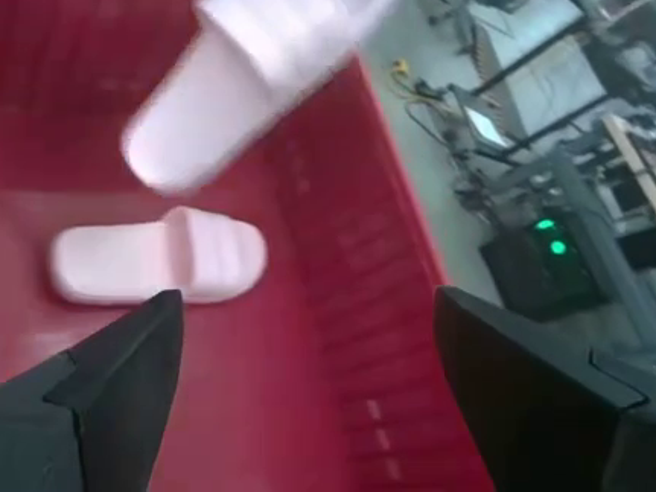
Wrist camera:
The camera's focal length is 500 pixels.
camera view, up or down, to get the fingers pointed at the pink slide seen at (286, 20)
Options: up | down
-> up
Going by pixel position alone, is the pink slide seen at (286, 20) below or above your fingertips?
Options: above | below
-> above
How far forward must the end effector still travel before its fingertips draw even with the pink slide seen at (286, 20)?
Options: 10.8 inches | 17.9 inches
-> 10.8 inches
